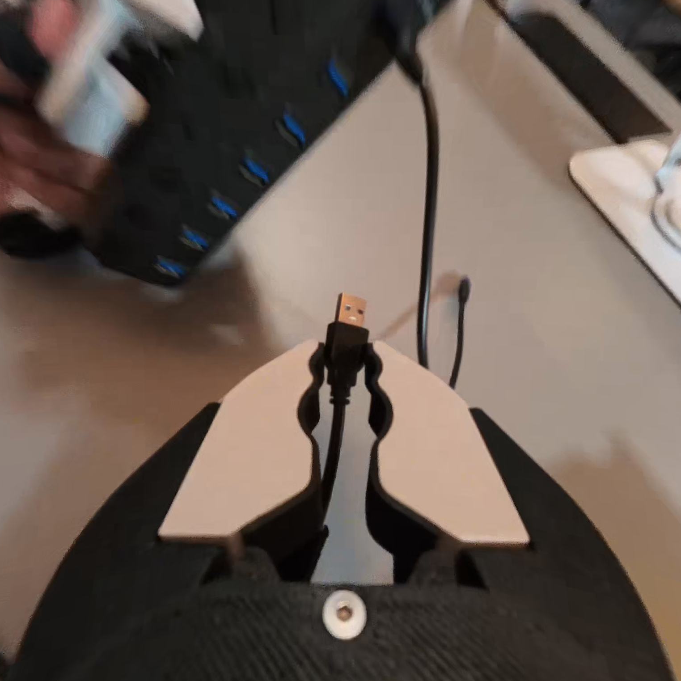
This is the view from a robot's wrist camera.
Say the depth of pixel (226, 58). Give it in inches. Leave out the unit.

4.8

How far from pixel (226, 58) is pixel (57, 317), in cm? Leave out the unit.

15.8

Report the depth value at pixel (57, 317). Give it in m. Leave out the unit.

0.197

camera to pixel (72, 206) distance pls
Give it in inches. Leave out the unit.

7.2

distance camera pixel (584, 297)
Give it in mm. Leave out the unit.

283

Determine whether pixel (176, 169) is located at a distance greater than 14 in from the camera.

Nope

